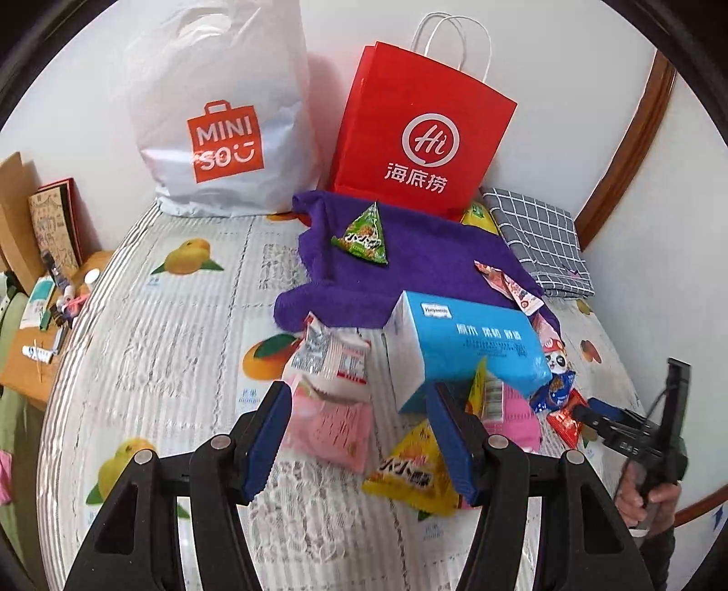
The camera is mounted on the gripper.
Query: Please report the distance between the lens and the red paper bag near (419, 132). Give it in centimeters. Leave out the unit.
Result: 31.3
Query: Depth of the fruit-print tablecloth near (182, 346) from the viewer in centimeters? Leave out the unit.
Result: 20.5
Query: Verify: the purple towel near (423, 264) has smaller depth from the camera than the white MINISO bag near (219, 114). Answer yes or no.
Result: no
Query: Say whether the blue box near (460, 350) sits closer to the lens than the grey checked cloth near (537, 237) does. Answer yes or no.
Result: yes
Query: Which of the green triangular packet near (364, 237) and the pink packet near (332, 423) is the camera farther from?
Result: green triangular packet
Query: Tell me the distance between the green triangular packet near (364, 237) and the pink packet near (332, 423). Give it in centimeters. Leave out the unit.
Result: 22.2
